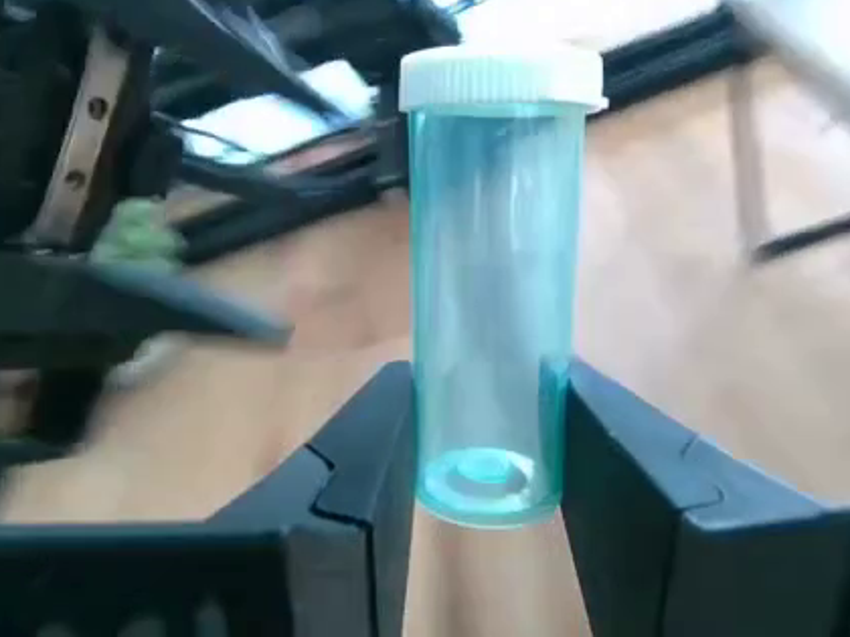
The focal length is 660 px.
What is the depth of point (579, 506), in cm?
8.3
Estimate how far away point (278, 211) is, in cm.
59.2
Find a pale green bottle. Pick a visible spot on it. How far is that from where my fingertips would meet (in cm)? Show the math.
Where the fingertips would meet: at (486, 385), depth ≈ 10.9 cm
Pale green bottle: at (490, 284), depth ≈ 8.9 cm
Ahead = object depth − fingertip depth = 8.9 − 10.9 = -2.0 cm
Right of the fingertips ≈ -0.1 cm
Down from the fingertips ≈ -1.7 cm
Total distance = √(ahead² + right² + down²) = √((-2.0)² + (-0.1)² + (-1.7)²) = 2.6 cm
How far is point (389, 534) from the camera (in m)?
0.070
